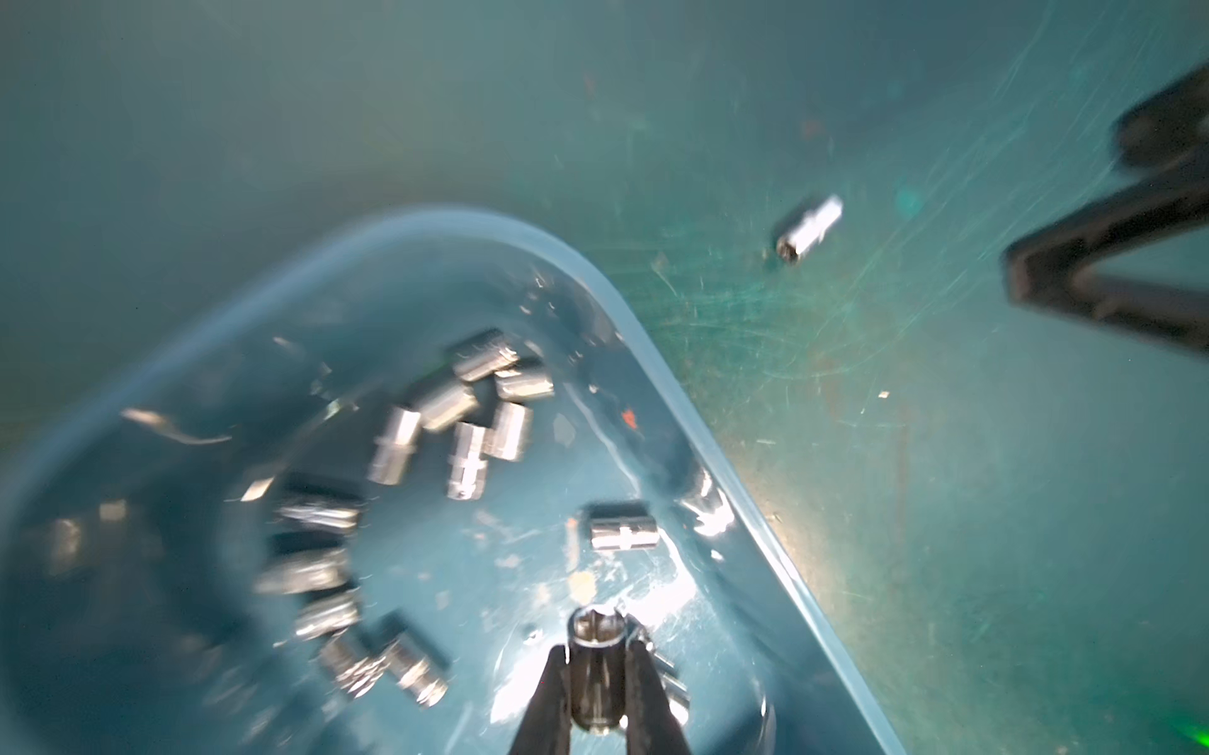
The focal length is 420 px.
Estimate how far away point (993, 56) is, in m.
0.191
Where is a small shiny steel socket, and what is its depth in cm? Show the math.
Location: (514, 418)
Edge pixels: (502, 459), (516, 403)
Size in pixels = √((516 − 502)² + (459 − 403)²) = 58 px
Physical size ≈ 2.0 cm
Distance from the camera = focal length × physical size / size in pixels = 420 × 2.0 / 58 = 14.5 cm
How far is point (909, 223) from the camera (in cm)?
18.8
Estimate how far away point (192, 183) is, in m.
0.146
